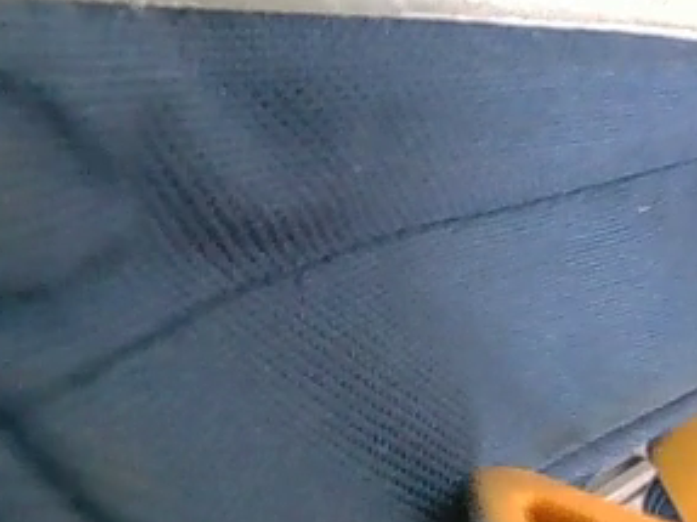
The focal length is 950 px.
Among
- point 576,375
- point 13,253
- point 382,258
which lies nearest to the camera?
point 13,253

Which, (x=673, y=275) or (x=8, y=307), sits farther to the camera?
(x=673, y=275)

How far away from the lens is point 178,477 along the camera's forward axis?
0.229 feet

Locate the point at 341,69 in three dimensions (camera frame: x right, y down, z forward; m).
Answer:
(-0.001, -0.016, 0.078)

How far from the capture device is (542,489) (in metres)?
0.087

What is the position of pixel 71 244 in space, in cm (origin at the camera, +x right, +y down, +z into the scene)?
(-1.8, -0.1, 6.3)

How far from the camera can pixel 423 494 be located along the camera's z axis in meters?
0.094

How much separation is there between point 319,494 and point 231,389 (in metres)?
0.014

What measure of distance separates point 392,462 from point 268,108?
3.6cm

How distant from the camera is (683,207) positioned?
13.6 centimetres

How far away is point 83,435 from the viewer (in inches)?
2.52

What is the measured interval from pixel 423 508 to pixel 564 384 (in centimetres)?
2.8

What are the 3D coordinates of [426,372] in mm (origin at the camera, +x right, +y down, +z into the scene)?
(8, 11, 92)

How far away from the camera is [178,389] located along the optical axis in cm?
7.0

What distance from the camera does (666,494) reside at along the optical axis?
17.0 cm

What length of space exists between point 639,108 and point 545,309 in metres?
0.030

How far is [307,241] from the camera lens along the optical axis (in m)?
0.079

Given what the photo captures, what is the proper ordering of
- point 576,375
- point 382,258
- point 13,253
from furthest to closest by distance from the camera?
point 576,375 > point 382,258 > point 13,253

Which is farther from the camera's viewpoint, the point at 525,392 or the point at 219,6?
the point at 525,392

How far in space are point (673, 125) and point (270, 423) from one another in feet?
0.255

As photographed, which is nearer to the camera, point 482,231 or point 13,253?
point 13,253

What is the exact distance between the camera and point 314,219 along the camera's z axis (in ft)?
0.260
